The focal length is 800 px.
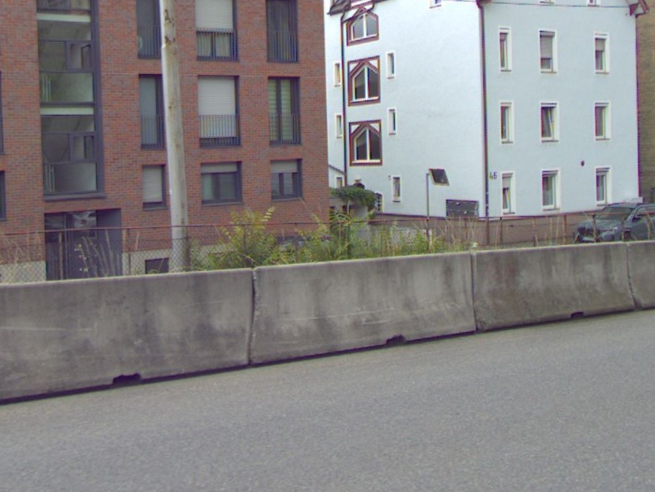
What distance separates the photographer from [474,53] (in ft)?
109

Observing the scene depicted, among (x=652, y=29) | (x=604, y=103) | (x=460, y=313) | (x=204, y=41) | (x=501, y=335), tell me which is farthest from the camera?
(x=652, y=29)

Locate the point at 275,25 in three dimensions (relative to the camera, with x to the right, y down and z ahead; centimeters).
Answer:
(-180, -734, 2760)

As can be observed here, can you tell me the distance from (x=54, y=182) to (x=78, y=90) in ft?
13.5

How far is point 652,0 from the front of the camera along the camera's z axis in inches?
1661

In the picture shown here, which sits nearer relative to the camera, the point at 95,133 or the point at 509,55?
the point at 95,133

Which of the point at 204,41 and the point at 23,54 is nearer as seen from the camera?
the point at 23,54

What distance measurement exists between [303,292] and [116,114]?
17.7 m

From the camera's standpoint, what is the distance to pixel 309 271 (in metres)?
7.85

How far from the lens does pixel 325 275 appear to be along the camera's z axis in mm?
7957

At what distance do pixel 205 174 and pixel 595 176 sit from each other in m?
20.6

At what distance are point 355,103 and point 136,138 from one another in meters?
16.7

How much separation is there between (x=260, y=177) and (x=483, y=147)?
1087cm

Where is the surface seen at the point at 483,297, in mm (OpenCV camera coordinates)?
(1650, 523, 9354)

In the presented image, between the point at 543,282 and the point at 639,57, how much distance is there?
3656 centimetres

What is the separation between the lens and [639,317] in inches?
382

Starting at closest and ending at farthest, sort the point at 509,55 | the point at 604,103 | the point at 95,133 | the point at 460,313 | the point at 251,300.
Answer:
the point at 251,300 → the point at 460,313 → the point at 95,133 → the point at 509,55 → the point at 604,103

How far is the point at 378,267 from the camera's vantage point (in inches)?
334

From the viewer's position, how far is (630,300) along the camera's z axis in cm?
1103

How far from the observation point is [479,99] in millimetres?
33590

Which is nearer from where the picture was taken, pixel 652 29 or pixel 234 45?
pixel 234 45

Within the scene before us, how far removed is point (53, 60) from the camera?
2594 centimetres

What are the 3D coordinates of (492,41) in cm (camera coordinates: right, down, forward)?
(654, -799, 3387)
